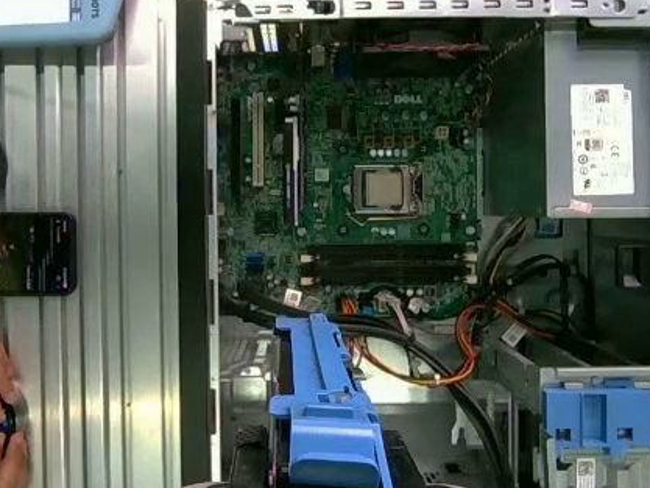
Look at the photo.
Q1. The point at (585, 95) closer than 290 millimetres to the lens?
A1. no

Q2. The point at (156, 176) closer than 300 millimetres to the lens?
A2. no

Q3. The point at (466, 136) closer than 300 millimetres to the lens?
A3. no

